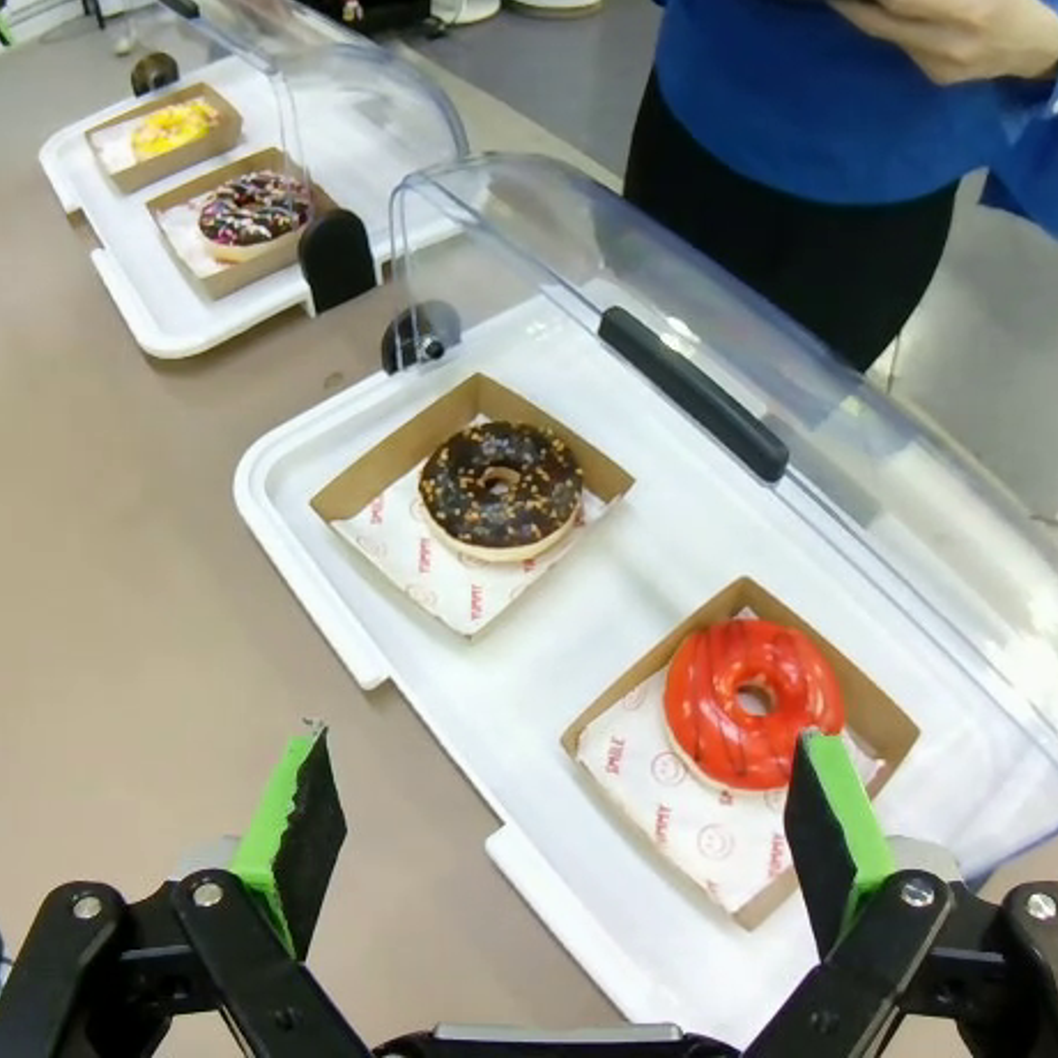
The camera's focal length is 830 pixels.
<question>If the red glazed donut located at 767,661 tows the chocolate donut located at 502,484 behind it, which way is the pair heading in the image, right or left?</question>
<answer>Right.</answer>
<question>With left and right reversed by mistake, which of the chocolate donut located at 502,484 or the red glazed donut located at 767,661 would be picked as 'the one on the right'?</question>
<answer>The chocolate donut.</answer>
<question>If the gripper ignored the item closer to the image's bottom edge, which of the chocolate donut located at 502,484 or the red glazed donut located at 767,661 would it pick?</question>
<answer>The chocolate donut.</answer>
